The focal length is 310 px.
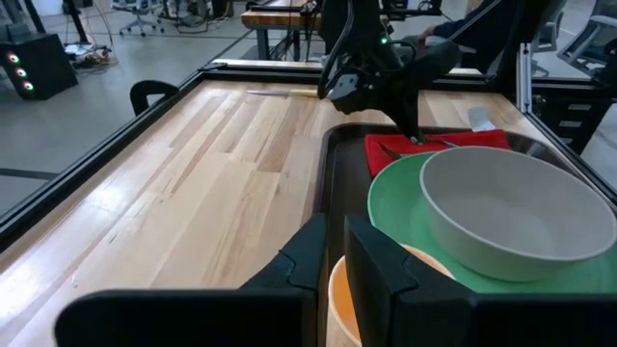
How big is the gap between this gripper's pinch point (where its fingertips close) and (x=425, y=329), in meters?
0.06

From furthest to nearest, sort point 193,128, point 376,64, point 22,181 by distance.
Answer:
point 22,181, point 193,128, point 376,64

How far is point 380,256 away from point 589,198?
34.8 centimetres

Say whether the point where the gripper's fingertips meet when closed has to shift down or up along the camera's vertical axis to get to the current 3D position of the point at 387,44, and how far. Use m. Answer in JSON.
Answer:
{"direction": "up", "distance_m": 0.180}

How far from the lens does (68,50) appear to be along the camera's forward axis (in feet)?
11.35

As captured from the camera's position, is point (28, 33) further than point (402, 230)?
Yes

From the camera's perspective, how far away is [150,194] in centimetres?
42.9

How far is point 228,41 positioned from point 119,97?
208.2 centimetres

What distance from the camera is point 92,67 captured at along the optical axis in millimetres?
3608

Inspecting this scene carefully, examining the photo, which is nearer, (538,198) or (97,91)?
(538,198)

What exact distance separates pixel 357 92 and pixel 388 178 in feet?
0.39

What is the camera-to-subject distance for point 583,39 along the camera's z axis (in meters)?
2.45

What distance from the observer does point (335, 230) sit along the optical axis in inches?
14.68

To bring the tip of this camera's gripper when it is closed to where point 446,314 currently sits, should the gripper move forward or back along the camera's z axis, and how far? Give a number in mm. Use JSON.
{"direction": "back", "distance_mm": 63}

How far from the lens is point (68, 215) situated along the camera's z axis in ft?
1.29

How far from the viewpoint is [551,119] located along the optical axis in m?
0.72

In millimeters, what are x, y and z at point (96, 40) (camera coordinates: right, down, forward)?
(-2867, -1815, 4142)

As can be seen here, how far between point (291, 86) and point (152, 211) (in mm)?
483

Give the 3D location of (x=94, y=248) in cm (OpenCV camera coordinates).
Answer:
(-24.5, 8.2, 35.1)

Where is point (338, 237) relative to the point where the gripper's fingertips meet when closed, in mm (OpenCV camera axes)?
(23, 52, 255)

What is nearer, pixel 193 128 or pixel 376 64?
pixel 376 64

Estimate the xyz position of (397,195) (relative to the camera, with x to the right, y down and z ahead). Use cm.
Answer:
(11.2, 2.4, 40.2)

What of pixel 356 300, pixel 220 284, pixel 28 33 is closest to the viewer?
pixel 356 300

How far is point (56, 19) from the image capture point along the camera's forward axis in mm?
3821

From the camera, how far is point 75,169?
17.82 inches

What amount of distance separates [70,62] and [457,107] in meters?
4.22

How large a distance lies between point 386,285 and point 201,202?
1.258 ft
